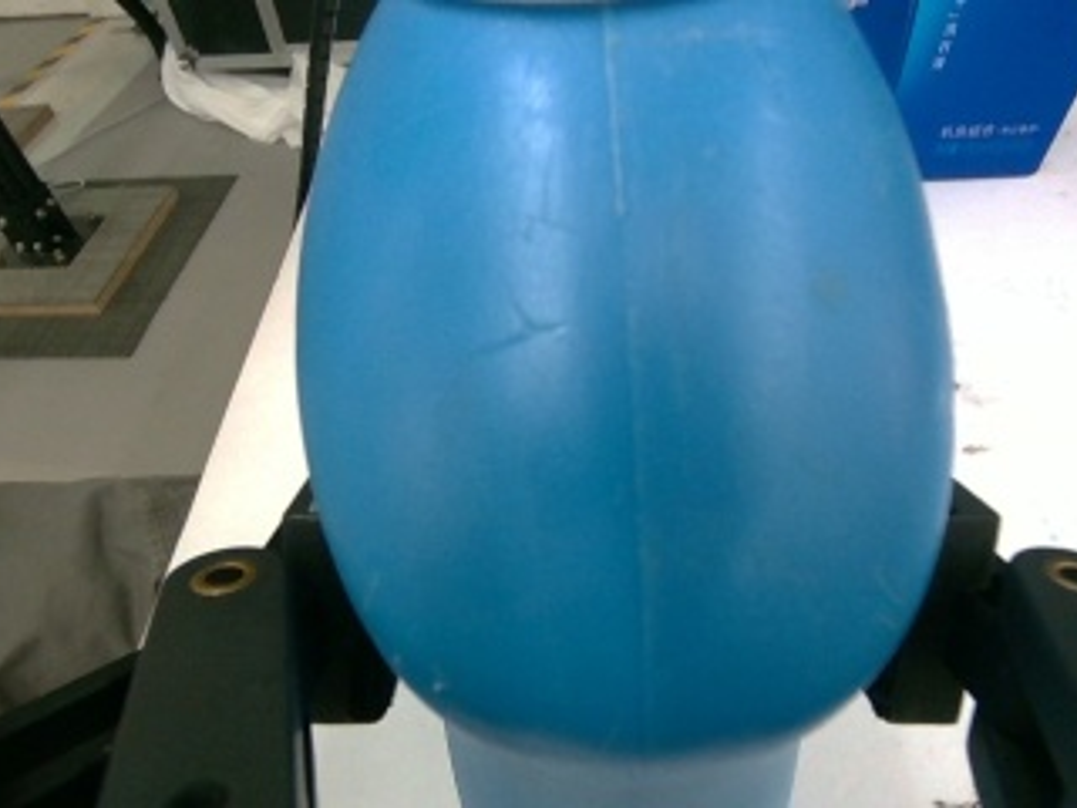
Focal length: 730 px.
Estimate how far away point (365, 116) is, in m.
0.06
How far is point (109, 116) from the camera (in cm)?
196.4
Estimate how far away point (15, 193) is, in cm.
140.5
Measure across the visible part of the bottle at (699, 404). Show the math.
True size ≈ 5.5 cm
Edge pixels: (301, 404), (950, 404)
Size in pixels = 950 - 301 = 649 px
